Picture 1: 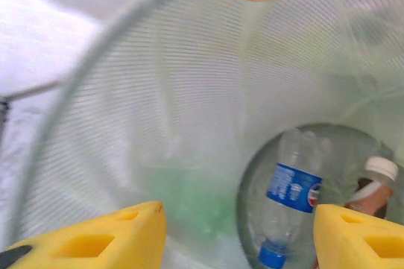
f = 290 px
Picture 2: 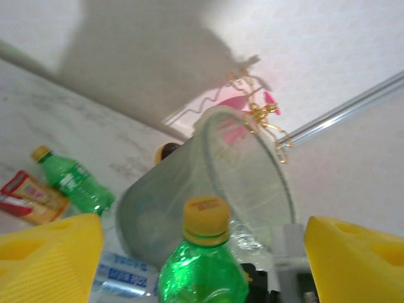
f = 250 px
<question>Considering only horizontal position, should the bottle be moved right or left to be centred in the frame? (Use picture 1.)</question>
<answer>left</answer>
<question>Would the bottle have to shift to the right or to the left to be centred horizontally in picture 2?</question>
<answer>right</answer>
